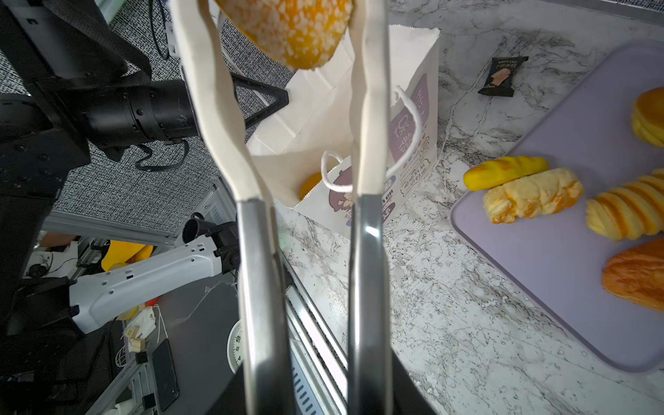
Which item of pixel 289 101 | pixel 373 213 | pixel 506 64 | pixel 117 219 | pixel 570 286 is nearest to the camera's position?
pixel 373 213

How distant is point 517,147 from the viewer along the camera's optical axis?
389mm

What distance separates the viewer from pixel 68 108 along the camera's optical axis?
0.20m

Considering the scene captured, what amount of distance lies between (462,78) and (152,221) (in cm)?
87.3

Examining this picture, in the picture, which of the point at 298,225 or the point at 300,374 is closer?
the point at 300,374

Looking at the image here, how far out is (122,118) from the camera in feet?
0.71

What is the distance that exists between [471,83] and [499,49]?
79 millimetres

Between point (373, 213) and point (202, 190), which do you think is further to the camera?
point (202, 190)

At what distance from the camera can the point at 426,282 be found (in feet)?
1.31

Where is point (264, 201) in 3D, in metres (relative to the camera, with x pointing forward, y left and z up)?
(0.062, 0.015, 0.000)

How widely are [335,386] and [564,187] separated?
0.46 m

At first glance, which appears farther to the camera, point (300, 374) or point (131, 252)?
point (131, 252)

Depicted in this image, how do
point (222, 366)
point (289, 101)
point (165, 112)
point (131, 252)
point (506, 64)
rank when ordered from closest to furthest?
point (165, 112) < point (289, 101) < point (506, 64) < point (222, 366) < point (131, 252)

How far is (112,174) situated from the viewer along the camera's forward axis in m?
0.56

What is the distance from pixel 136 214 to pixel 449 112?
82.5 centimetres

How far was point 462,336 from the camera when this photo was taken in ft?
1.17

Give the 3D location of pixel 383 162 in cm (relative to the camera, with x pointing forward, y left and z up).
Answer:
(6.6, -1.8, 1.0)

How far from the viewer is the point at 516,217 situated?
0.35 meters

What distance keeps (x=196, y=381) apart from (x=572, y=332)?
71.7 centimetres

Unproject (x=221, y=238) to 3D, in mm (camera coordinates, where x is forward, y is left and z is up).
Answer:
(449, 194, -70)

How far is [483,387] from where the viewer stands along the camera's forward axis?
0.33m

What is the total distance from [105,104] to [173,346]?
0.64 metres

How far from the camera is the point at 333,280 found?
47.6 cm
